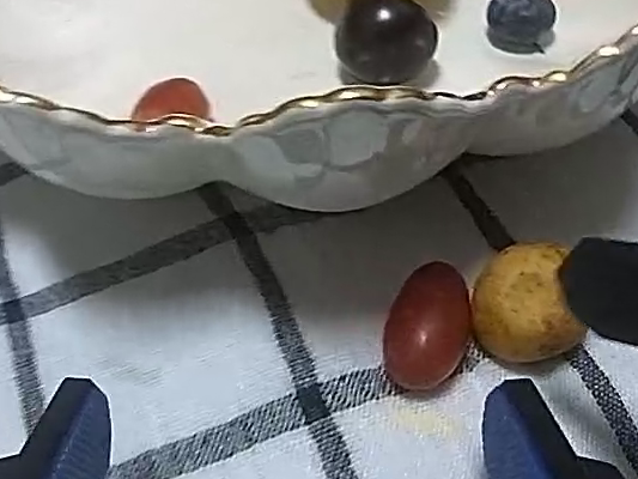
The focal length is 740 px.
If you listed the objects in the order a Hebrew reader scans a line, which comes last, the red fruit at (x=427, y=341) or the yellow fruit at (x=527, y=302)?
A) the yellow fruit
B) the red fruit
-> B) the red fruit
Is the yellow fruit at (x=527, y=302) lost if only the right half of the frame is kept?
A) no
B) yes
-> A) no
